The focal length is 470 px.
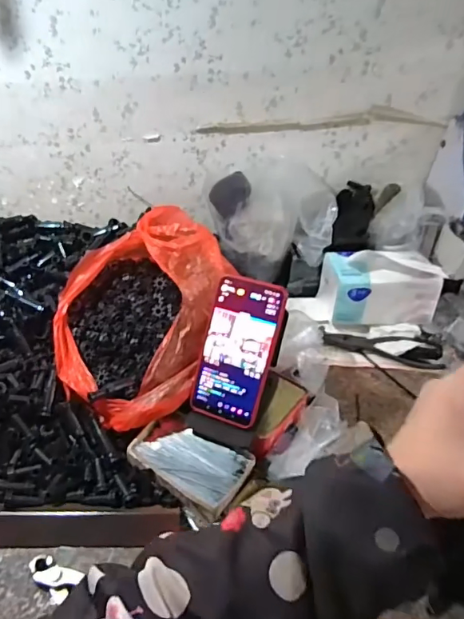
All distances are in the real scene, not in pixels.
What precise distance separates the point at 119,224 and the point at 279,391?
1.440 ft

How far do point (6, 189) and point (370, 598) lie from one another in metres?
0.803

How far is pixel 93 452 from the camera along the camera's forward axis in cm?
55.0

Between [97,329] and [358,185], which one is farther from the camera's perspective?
[358,185]

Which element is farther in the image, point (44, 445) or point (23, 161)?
point (23, 161)

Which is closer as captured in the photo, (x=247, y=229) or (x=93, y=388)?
(x=93, y=388)

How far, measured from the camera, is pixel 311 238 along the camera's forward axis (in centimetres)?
76.4

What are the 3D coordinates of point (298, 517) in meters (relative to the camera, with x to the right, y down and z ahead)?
(0.038, 0.126, 0.293)

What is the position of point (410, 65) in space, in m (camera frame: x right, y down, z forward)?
(0.251, -0.354, 0.748)

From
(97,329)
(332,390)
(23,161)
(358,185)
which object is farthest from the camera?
(358,185)

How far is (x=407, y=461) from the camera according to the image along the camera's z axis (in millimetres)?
296

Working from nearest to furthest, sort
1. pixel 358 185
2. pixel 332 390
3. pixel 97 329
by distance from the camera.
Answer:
pixel 97 329 < pixel 332 390 < pixel 358 185

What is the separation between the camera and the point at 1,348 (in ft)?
2.020

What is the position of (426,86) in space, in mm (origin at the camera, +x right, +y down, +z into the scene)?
(282, -332, 772)

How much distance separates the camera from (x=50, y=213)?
83.5 centimetres

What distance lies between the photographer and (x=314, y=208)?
765 mm

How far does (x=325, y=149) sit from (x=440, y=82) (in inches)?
7.00

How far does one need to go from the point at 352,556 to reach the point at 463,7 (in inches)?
28.83

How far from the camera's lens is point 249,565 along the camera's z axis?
283 millimetres

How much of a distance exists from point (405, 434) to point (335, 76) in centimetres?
60.6

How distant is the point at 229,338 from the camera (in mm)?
540

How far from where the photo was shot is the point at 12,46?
650mm

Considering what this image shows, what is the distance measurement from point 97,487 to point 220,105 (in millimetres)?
580
